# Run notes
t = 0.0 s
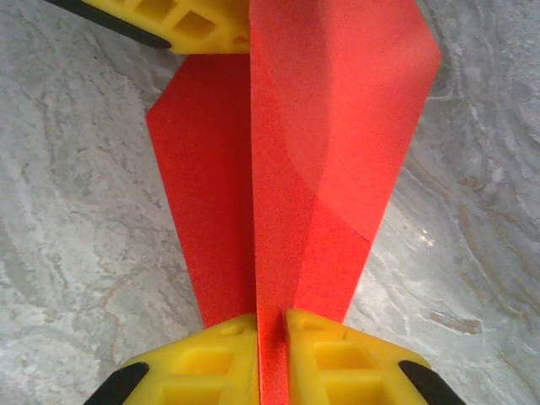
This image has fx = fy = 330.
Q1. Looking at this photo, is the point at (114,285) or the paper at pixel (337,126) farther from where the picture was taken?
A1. The paper at pixel (337,126), it's more distant.

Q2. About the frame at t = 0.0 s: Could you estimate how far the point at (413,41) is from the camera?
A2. 0.153 m from the camera.

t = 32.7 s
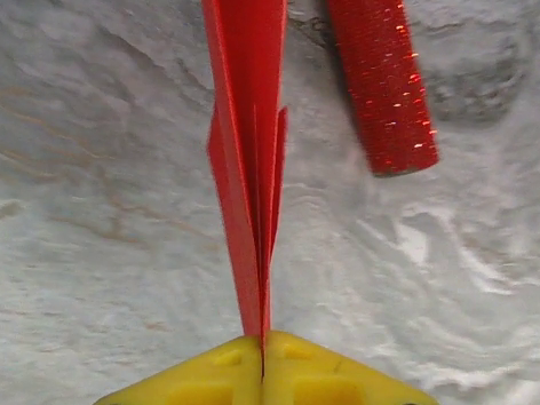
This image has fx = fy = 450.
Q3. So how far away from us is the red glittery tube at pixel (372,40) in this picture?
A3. Looks like 0.237 m.

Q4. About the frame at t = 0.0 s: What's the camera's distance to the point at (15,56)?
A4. Roughly 0.115 m.

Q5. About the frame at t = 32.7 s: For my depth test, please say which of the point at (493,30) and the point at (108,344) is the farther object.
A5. The point at (493,30) sits farther back.

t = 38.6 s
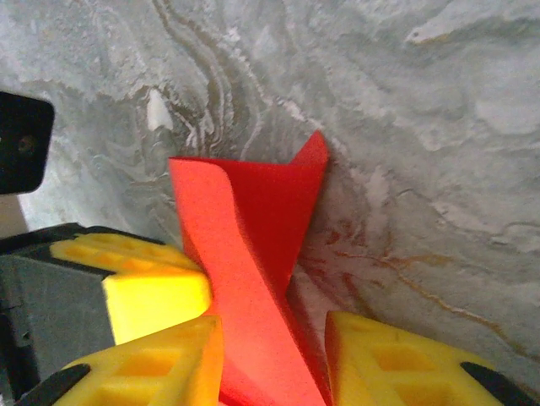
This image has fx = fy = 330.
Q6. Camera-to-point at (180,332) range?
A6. About 0.078 m.

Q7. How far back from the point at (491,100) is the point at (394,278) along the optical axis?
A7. 0.022 m more distance.

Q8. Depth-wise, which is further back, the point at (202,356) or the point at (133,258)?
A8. Looks like the point at (133,258).

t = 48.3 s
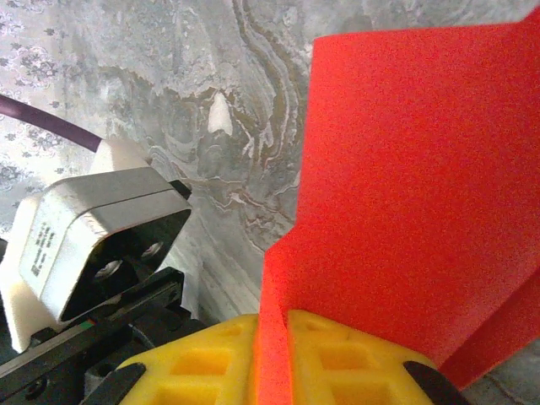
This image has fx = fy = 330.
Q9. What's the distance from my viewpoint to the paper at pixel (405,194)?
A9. Roughly 0.064 m from the viewpoint.

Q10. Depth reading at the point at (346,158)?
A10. 0.074 m, roughly.

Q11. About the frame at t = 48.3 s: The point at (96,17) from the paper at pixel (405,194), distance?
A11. It comes to 0.366 m.

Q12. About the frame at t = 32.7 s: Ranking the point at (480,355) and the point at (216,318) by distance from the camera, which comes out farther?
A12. It's the point at (480,355).

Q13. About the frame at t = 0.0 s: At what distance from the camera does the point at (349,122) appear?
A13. 0.132 m, roughly.

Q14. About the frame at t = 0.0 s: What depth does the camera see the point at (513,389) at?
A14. It's about 0.132 m away.

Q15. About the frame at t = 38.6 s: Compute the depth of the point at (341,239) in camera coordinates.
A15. 0.091 m or so.

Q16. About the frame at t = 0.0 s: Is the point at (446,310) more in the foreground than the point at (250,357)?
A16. Nope

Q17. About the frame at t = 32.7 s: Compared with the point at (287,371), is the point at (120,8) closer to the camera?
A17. Nope

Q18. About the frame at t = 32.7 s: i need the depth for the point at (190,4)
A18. About 0.229 m.

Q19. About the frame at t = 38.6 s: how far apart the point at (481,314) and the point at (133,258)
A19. Best guess: 0.119 m.

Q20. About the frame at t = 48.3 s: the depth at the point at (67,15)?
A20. I'd say 0.445 m.

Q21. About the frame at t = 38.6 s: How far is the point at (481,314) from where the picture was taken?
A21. Around 0.070 m.

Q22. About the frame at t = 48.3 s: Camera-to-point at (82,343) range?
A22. Its depth is about 0.119 m.

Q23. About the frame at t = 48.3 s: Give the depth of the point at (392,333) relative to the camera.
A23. 0.070 m from the camera.

